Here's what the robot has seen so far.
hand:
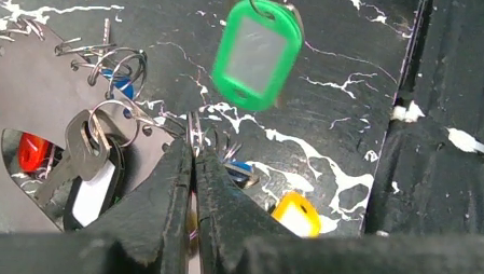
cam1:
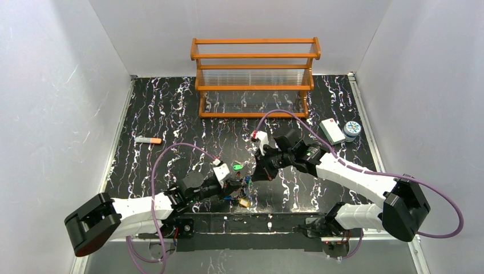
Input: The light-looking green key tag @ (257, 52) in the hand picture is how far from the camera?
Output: 12.7 cm
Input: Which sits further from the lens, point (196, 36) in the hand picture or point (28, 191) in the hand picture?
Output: point (196, 36) in the hand picture
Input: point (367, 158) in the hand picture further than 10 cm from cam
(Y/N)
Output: Y
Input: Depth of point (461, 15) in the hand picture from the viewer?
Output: 30.1 cm
